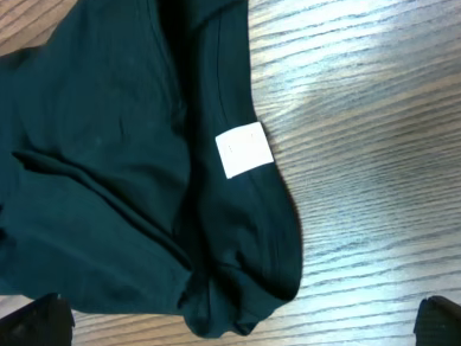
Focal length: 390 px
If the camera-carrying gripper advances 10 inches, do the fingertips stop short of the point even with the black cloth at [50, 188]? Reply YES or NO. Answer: NO
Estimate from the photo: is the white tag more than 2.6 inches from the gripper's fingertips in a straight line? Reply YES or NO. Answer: YES
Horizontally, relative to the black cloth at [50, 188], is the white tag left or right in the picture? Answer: right
